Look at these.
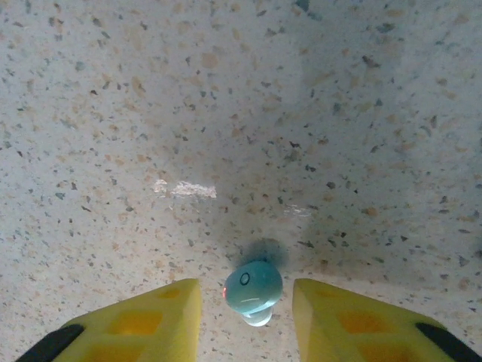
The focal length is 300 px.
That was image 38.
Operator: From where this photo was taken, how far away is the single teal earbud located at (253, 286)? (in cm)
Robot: around 9.5 cm
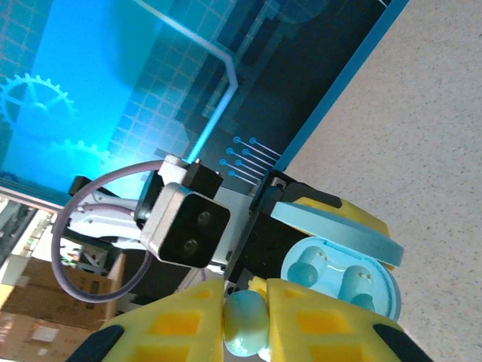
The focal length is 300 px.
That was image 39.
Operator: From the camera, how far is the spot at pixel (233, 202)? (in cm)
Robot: around 20.9 cm
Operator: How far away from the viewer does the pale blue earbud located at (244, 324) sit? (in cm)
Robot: around 8.0 cm
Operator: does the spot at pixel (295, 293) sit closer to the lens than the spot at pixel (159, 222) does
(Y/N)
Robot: Y
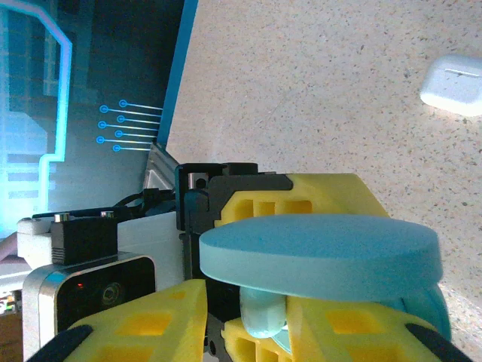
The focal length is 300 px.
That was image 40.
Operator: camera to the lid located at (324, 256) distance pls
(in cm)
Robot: around 5.7 cm
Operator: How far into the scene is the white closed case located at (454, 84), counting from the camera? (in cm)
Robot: around 25.0 cm
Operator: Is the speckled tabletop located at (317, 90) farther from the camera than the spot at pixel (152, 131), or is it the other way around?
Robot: the spot at pixel (152, 131)
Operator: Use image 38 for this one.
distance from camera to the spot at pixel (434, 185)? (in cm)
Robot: around 7.7 cm
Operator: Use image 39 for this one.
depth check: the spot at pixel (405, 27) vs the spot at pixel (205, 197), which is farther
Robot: the spot at pixel (405, 27)
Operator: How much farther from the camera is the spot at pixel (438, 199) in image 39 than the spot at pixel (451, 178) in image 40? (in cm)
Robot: 13.0 cm
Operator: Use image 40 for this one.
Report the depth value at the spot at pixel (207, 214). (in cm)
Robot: around 12.6 cm
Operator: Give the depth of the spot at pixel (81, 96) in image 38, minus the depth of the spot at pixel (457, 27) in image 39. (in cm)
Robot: -39.1 cm
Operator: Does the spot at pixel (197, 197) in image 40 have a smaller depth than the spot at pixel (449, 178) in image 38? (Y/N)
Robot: N
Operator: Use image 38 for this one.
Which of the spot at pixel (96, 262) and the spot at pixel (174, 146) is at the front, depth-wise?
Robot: the spot at pixel (174, 146)
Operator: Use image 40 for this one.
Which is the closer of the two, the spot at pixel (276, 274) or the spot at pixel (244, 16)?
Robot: the spot at pixel (276, 274)
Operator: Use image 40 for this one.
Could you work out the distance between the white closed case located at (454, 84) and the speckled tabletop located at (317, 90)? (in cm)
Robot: around 15.8 cm
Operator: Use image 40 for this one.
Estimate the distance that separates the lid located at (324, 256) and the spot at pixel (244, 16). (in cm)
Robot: around 51.2 cm
